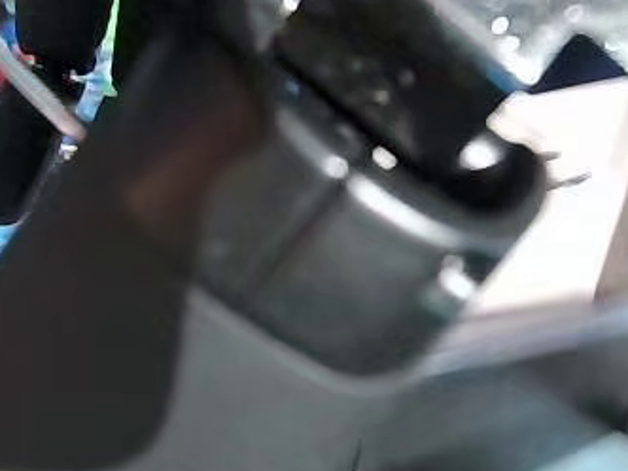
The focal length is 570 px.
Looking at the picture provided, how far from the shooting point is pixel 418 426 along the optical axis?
2.589 ft

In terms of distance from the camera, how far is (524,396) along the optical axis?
94.5 cm

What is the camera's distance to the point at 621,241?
4.126 ft

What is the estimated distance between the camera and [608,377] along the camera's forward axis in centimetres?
111.6

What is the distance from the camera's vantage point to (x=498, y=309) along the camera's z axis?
3.397ft
